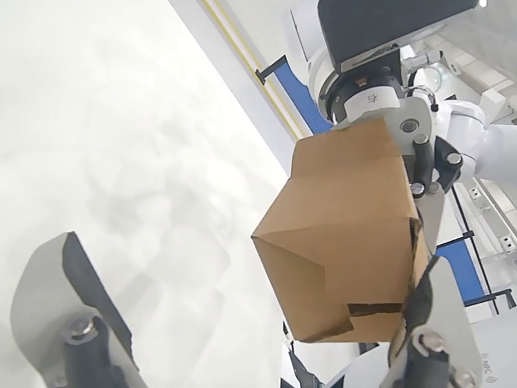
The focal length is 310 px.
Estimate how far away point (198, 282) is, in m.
0.352
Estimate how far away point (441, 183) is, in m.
0.197
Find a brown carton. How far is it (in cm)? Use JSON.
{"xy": [338, 243], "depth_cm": 14.5}
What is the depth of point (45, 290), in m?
0.083
